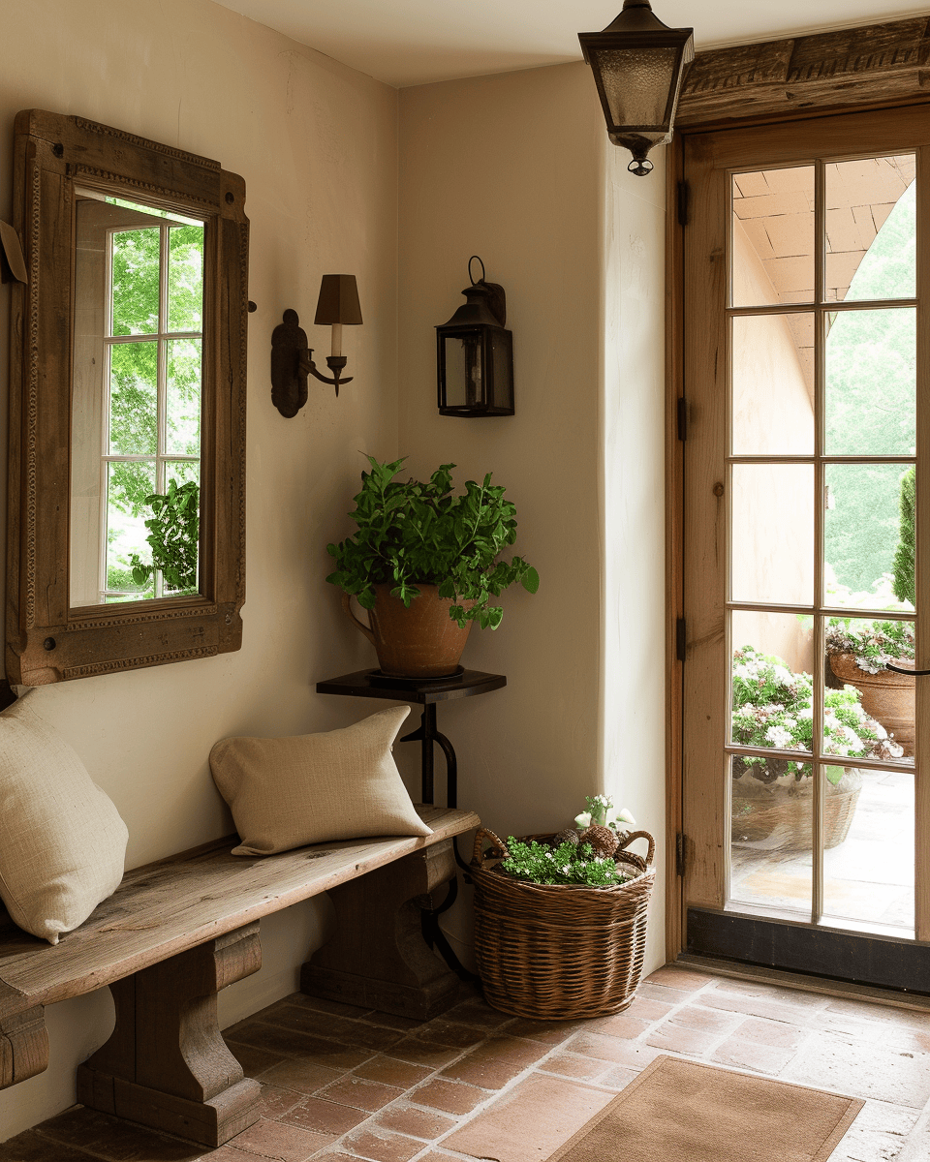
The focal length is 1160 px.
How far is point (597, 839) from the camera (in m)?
3.12
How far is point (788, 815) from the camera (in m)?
3.41
